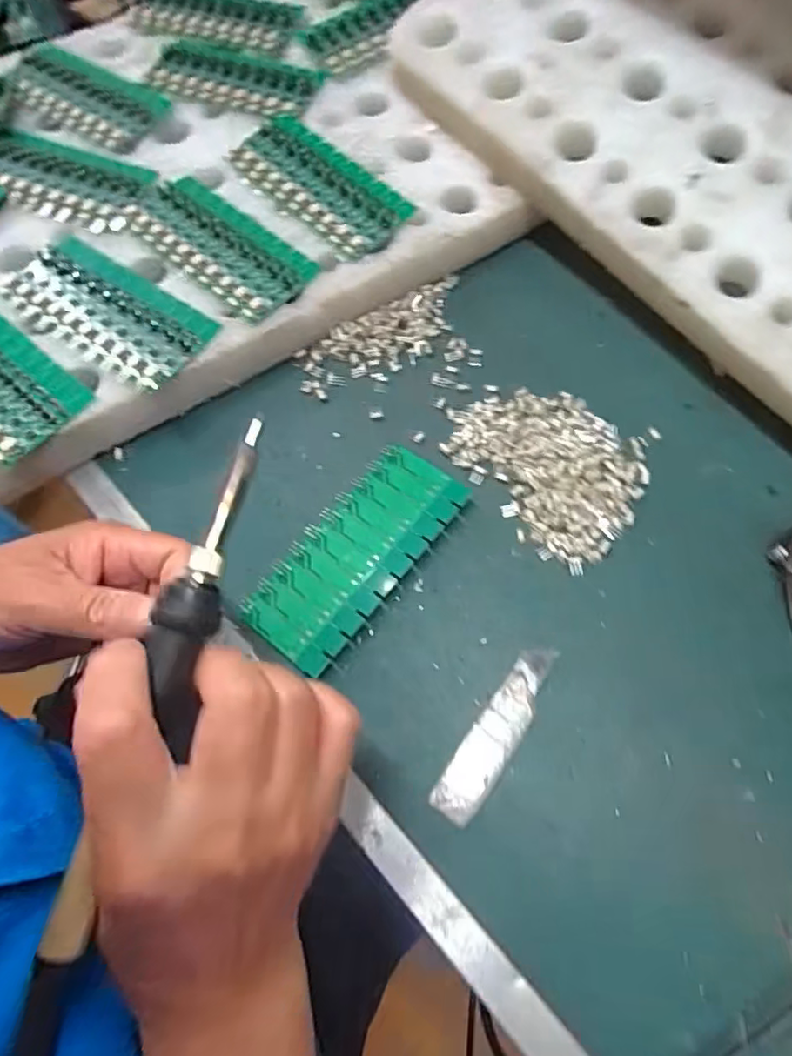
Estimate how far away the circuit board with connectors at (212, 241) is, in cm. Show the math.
Edges: (142, 197), (291, 302)
True size ≈ 12.3 cm
Size in the image = sqrt((291 - 142)^2 + (302 - 197)^2) = 182 px
Focal length ≈ 580 px
Distance = focal length * true size / size in the image = 580 * 12.3 / 182 = 39.2 cm
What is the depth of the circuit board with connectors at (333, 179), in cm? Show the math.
Edges: (248, 137), (391, 242)
True size ≈ 12.5 cm
Size in the image = sqrt((391 - 248)^2 + (242 - 137)^2) = 177 px
Distance = focal length * true size / size in the image = 580 * 12.5 / 177 = 41.0 cm
